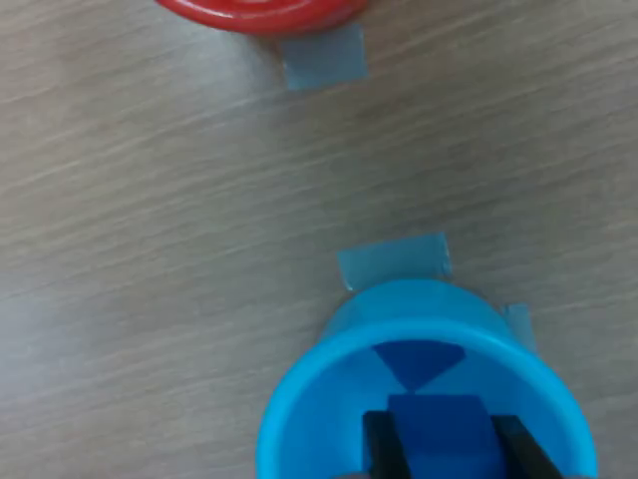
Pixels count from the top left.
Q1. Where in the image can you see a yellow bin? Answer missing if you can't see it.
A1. missing

